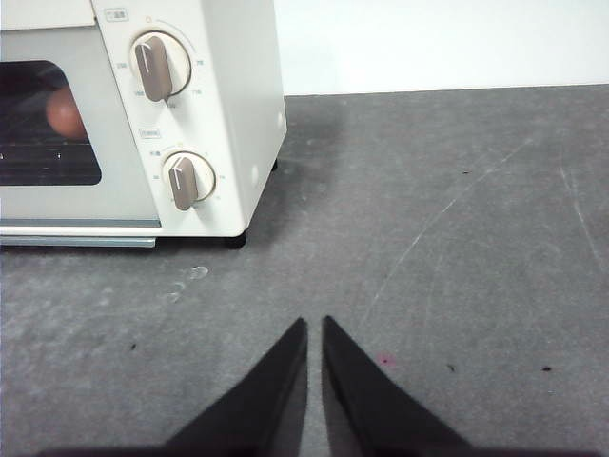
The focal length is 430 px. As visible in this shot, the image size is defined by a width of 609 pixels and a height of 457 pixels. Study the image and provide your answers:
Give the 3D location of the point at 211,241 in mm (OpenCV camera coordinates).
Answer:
(-86, 12, 366)

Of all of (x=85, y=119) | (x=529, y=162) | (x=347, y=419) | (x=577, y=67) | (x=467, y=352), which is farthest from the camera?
(x=577, y=67)

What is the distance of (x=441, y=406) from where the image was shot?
0.745ft

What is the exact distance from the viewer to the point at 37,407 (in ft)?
0.79

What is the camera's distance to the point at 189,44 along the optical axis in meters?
0.25

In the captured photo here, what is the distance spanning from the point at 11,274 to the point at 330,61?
51.4 centimetres

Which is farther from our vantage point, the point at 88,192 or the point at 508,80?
the point at 508,80

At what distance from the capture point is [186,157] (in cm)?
28.6

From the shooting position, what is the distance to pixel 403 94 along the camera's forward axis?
0.67 m

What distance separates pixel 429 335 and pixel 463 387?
3.9 cm

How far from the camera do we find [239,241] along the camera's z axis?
1.145ft

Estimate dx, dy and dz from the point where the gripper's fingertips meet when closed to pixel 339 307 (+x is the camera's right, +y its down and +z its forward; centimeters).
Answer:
(1.8, 2.5, 16.8)

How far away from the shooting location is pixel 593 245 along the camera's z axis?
331mm

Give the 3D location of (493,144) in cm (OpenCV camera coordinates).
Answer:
(20.9, -9.6, 49.6)

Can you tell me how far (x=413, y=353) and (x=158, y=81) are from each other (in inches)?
8.53

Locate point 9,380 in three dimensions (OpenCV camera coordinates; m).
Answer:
(-0.181, 0.092, 0.256)

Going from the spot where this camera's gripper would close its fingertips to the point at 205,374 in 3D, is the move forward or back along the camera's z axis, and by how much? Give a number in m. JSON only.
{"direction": "forward", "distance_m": 0.129}

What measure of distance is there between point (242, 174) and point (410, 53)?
1.487 feet

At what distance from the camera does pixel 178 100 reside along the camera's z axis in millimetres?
266

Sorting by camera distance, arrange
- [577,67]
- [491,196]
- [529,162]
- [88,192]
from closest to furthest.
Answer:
[88,192] → [491,196] → [529,162] → [577,67]

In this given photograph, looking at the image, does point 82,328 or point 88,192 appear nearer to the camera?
point 82,328

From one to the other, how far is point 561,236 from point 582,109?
0.33m

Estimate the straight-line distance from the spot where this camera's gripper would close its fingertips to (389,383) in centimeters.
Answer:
4.2

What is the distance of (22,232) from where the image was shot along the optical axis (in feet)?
1.12

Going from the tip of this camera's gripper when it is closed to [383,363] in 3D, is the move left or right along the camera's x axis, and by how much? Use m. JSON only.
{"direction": "right", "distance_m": 0.041}

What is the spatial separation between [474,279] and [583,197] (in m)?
0.17
